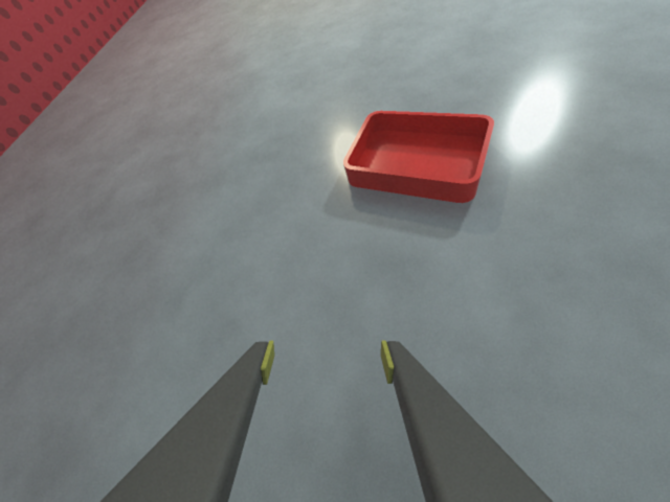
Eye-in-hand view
Is the tray at (x=420, y=154) or is the spot at pixel (x=134, y=66) the farther one from the camera? Tell me briefly. Answer: Looks like the spot at pixel (x=134, y=66).
In this picture, how far from the camera is the spot at pixel (x=46, y=196), in millimetres? Tell me briefly. Answer: Depth: 396 millimeters.
What's the depth of the spot at pixel (x=348, y=252) in this frame, in millimetres? Tell me briefly. Answer: The depth is 233 millimeters.
Report the depth value at the spot at pixel (x=449, y=6). Give it in millimetres. Tell me briefly. Answer: It's roughly 402 millimeters from the lens.
Report the depth value at the spot at pixel (x=280, y=421). Give it in millimetres. Tell me briefly. Answer: 180 millimeters or so.
Quick one: depth of the spot at pixel (x=273, y=94), in millimetres? Tell me briefly. Answer: Its depth is about 392 millimeters.
